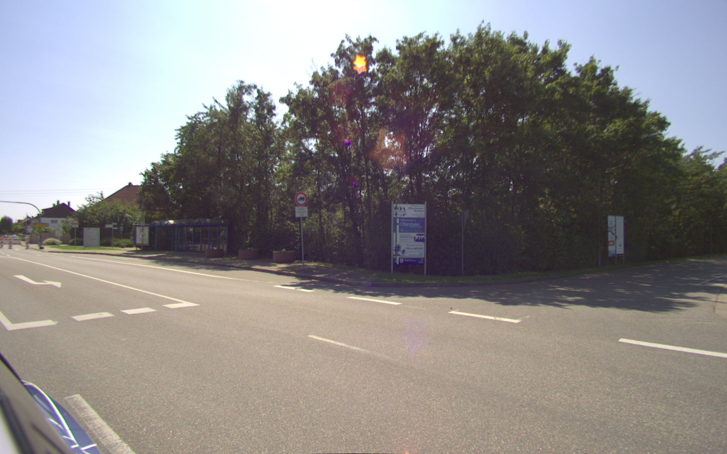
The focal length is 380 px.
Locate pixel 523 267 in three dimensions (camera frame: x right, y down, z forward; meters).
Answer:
(8.17, 2.02, 18.63)

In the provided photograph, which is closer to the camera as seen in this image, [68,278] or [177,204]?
[68,278]

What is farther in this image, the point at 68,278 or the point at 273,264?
the point at 273,264

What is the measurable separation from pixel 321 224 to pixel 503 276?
35.2 feet

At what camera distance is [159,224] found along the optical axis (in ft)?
112

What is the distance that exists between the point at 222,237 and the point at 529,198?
25553 mm

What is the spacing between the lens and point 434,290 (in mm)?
11485

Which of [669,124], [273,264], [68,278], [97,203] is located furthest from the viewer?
[97,203]

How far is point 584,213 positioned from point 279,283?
54.3 ft

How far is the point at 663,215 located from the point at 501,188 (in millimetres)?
27508

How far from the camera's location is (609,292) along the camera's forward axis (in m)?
11.1

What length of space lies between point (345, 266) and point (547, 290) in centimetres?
1066

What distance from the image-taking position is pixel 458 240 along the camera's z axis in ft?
50.0

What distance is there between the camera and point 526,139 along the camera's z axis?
16.6 m

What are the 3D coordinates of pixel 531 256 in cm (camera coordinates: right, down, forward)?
(830, 143, 1807)

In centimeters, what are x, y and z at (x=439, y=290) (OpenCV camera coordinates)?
(245, 191, 1140)

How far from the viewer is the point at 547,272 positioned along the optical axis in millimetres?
17427

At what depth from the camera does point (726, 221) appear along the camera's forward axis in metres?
45.5

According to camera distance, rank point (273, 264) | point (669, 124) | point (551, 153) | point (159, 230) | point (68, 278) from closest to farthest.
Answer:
point (68, 278), point (551, 153), point (273, 264), point (669, 124), point (159, 230)

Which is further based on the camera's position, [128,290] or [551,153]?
[551,153]

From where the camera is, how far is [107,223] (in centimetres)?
6183

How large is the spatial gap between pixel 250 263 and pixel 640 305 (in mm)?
17380

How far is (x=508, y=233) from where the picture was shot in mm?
16878
